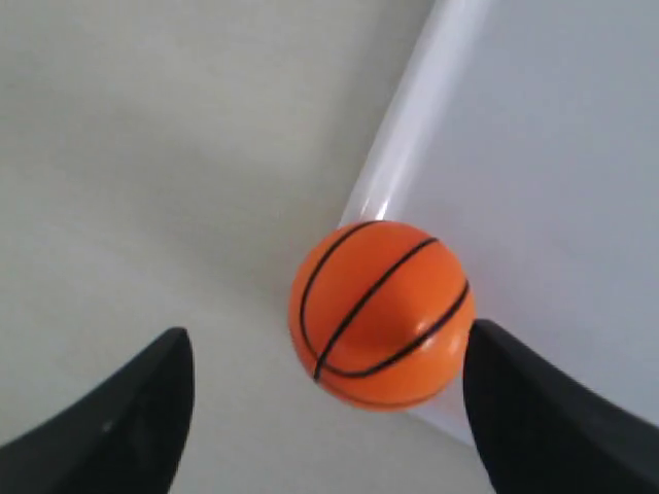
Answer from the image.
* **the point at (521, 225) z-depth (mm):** 188
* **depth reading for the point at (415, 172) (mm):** 200
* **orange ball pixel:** (381, 314)
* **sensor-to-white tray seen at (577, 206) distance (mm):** 184
